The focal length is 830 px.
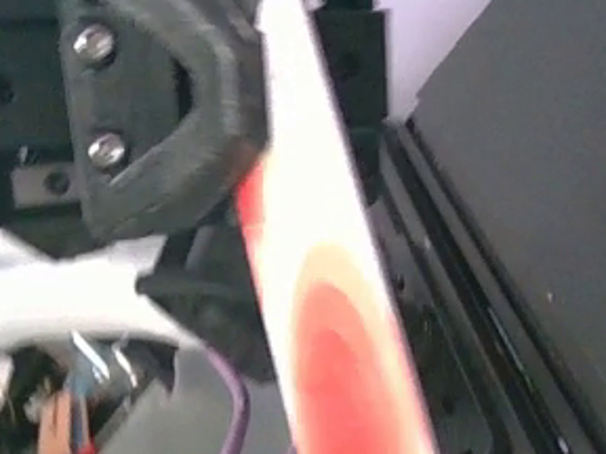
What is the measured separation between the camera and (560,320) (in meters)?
0.37

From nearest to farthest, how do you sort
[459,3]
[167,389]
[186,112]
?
[186,112], [459,3], [167,389]

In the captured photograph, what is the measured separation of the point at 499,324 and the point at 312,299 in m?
0.32

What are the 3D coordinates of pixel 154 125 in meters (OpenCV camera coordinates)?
(-0.030, -0.020, 0.170)

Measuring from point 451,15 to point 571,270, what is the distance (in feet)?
1.16

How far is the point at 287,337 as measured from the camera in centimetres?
11.8

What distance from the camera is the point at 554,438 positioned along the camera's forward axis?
13.22 inches

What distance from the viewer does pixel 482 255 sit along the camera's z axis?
45.0 cm

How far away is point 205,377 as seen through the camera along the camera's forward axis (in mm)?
701

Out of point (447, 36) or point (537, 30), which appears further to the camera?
point (447, 36)

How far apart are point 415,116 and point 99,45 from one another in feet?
1.54

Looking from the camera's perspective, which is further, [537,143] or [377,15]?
[537,143]

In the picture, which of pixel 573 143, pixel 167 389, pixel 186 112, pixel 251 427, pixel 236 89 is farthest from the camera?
pixel 167 389

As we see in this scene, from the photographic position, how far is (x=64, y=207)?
0.20 metres

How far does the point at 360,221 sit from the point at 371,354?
0.02 metres

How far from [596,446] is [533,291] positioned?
101 mm

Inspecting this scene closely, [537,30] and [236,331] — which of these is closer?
[236,331]

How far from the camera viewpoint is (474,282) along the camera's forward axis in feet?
1.47

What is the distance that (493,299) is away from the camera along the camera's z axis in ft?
1.38

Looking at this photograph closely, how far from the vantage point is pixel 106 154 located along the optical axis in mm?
173

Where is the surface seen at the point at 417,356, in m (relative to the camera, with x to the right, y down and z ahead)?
(0.058, 0.066, 0.411)

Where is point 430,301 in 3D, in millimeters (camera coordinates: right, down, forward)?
(69, 41, 440)

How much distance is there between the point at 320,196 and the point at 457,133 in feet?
1.49
